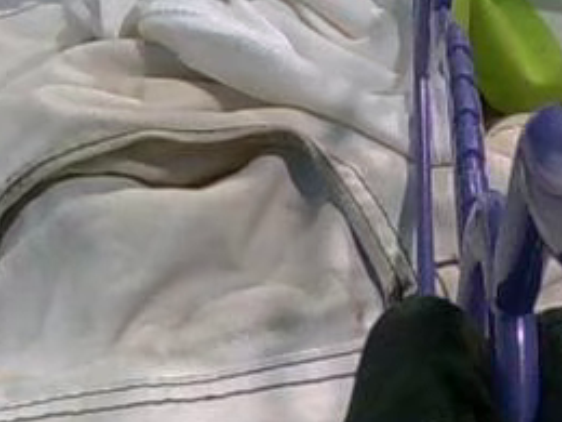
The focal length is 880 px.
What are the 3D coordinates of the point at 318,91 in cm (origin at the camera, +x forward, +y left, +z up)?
(24.5, -1.1, 3.3)

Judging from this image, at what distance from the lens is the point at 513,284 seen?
0.078m

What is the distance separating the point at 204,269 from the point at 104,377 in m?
0.037

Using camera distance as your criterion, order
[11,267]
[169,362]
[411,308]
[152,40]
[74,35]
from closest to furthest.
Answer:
[411,308] < [169,362] < [11,267] < [152,40] < [74,35]

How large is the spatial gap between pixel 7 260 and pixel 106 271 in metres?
0.030

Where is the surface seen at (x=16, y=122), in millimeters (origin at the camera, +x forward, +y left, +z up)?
(245, 68, 23)

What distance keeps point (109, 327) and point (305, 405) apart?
0.053m

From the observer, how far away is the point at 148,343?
214 millimetres

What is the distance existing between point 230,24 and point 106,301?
9.3 cm

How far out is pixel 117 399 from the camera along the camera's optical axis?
0.644 ft

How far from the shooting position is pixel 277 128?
0.239m

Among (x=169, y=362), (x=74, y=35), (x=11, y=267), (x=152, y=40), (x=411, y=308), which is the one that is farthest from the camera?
(x=74, y=35)

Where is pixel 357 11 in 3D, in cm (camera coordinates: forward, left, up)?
(27.7, -2.5, 6.2)

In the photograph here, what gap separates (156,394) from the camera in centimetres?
19.8

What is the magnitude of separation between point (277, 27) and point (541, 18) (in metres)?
0.104

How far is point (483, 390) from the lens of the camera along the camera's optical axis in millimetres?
72

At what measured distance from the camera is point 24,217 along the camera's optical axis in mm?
237

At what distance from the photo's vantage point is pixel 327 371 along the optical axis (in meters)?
0.209

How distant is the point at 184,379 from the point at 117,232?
0.144ft

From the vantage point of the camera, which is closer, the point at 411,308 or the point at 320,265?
the point at 411,308

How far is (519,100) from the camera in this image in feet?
1.040

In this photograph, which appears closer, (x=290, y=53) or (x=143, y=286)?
(x=143, y=286)

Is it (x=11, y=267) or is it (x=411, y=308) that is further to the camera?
(x=11, y=267)
